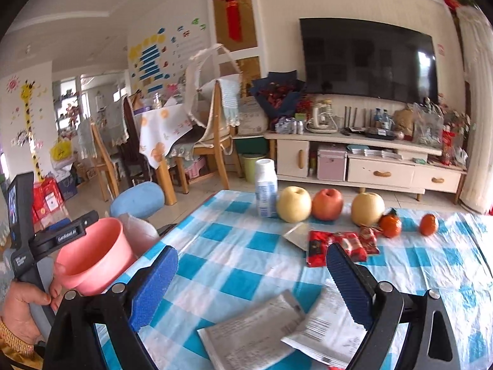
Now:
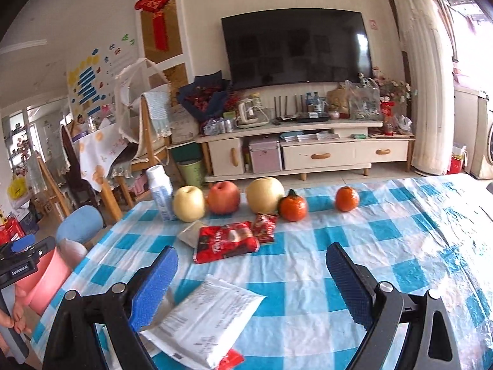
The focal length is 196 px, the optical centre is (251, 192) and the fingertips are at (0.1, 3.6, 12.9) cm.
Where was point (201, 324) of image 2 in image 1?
[345, 328]
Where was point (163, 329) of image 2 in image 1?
[309, 334]
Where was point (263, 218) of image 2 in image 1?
[371, 231]
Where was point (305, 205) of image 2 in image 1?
[401, 225]
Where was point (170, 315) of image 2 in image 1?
[311, 320]
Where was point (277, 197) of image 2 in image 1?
[380, 214]
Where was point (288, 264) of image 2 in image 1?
[390, 275]
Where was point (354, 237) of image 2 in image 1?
[434, 259]
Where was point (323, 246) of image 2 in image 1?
[414, 263]
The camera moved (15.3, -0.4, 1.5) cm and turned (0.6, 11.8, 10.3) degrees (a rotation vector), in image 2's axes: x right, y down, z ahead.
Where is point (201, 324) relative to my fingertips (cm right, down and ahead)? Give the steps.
Match in image 1: (345, 328)
Lens distortion: too large to triangulate
Depth by eye ≈ 17.8 cm
Right of the camera ≈ -5.6 cm
Down from the camera ≈ 14.8 cm
Offset = (right, down, depth) - fingertips = (-5.6, 14.8, 17.8) - (0.1, 3.6, 12.9) = (-5.7, 11.2, 4.9) cm
Would closing now pinch that exact spot? no
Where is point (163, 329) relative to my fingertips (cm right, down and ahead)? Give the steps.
Match in image 1: (309, 334)
Lens distortion: too large to triangulate
Depth by eye ≈ 17.1 cm
Right of the camera ≈ -10.3 cm
Down from the camera ≈ 16.0 cm
Offset = (right, down, depth) - fingertips = (-10.3, 16.0, 17.1) - (0.1, 3.6, 12.9) = (-10.4, 12.4, 4.2) cm
Would closing now pinch that exact spot? no
